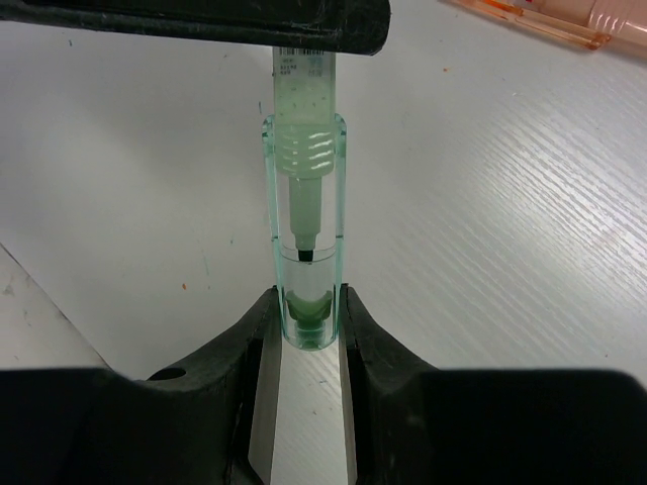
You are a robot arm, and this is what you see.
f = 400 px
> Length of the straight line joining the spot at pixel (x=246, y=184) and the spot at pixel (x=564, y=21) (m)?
Approximately 0.173m.
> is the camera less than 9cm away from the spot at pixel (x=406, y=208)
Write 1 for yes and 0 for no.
0
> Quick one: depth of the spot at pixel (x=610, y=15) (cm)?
About 17.2cm.
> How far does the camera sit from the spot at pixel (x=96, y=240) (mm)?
243mm.
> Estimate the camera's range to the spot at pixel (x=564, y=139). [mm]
187mm, roughly.
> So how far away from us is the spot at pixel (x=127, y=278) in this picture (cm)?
Around 23.9cm.
